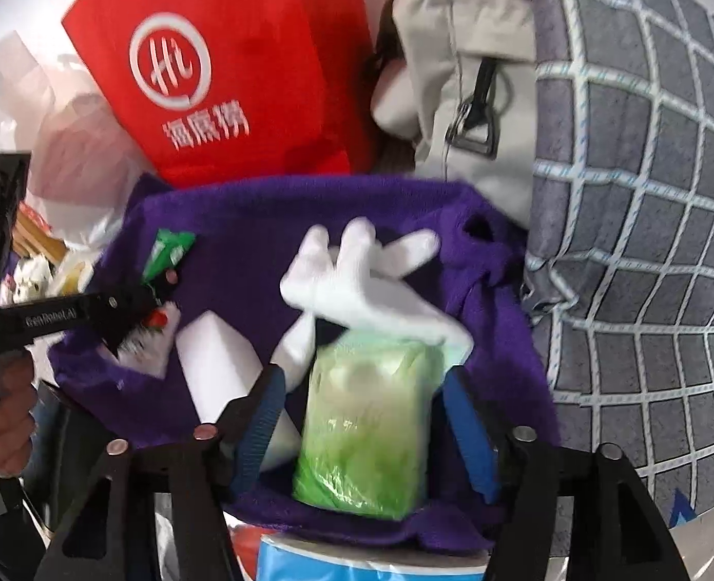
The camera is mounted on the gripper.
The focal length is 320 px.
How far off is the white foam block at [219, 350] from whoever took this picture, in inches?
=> 5.6 in
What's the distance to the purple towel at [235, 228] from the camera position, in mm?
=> 254 mm
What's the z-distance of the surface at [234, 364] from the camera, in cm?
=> 14.1 cm
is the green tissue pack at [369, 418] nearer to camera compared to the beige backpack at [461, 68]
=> Yes
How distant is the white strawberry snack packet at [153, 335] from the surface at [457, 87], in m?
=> 0.276 m
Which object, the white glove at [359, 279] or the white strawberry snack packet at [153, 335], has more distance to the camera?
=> The white strawberry snack packet
